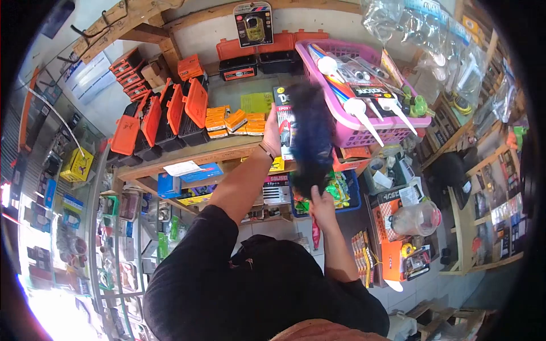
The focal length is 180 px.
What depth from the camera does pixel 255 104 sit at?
713 millimetres

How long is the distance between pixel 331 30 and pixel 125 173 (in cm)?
92.2

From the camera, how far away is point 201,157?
477 millimetres

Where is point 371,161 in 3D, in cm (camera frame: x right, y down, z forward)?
(53.8, -6.1, 77.4)

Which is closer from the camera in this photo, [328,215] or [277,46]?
[328,215]

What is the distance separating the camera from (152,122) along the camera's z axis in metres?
0.392

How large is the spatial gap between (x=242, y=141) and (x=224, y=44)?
416 mm

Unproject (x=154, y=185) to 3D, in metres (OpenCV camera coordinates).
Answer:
(-0.499, 0.055, 0.662)

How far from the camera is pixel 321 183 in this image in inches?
16.46

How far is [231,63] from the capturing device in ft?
1.904

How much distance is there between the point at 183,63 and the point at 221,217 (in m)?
0.597

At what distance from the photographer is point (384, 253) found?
0.654 m

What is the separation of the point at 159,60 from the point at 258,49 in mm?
393

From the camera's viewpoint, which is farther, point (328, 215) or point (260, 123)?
point (260, 123)

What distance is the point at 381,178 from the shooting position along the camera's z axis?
706 mm

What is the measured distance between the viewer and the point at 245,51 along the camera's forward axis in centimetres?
55.1

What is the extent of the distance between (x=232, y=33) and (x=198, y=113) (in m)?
0.383

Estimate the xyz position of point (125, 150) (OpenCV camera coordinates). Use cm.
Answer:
(-42.7, -6.9, 40.0)

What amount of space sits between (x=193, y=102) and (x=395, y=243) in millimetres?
943

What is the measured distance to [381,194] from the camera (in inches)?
28.04
